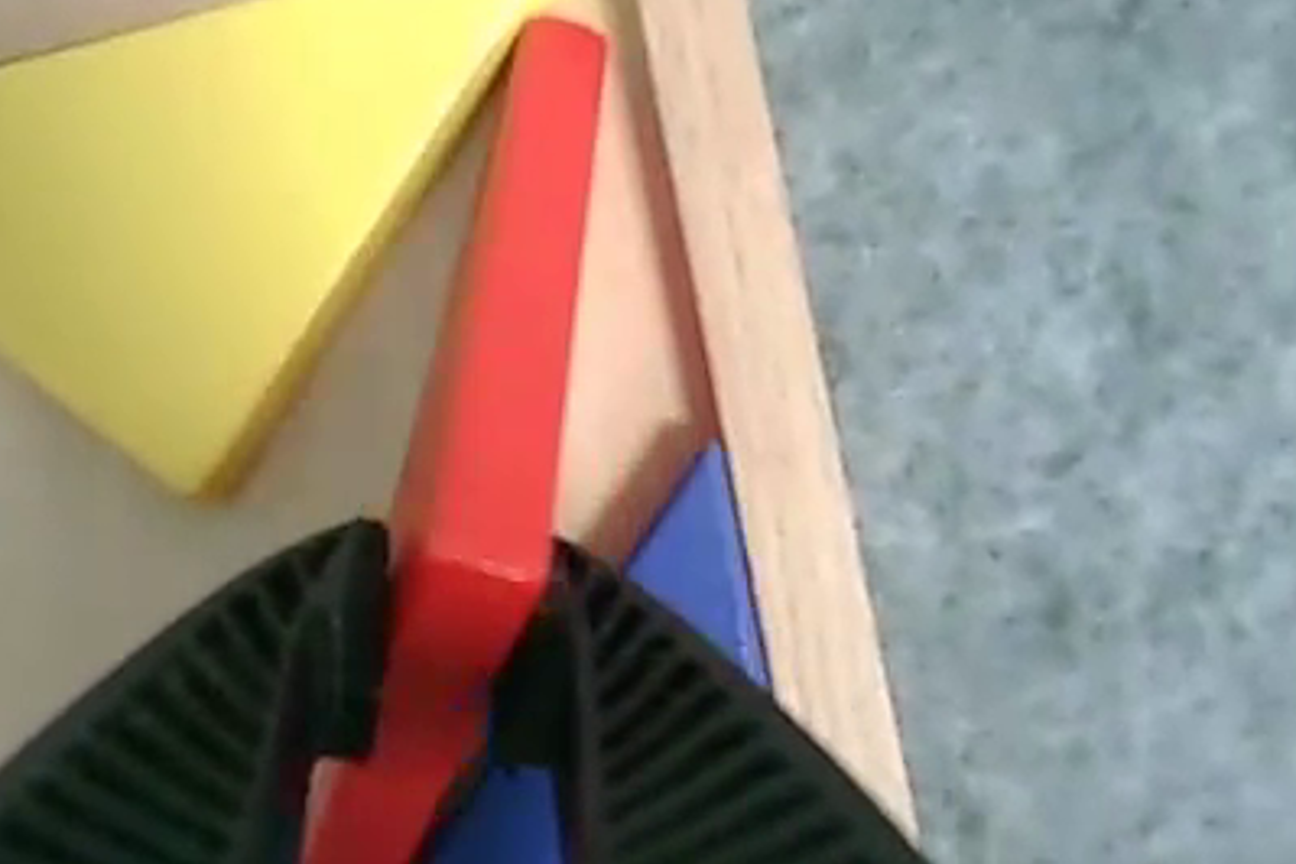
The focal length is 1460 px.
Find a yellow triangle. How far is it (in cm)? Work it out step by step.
Pixel: (151, 212)
Edges: (156, 27), (264, 426)
Size in the image = √((264 − 156)² + (426 − 27)²) = 413 px
True size ≈ 4.4 cm
Depth = focal length × true size ÷ size in the image = 1460 × 4.4 ÷ 413 = 15.6 cm
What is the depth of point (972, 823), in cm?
13.8
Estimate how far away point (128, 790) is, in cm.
9.1
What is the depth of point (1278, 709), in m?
0.13
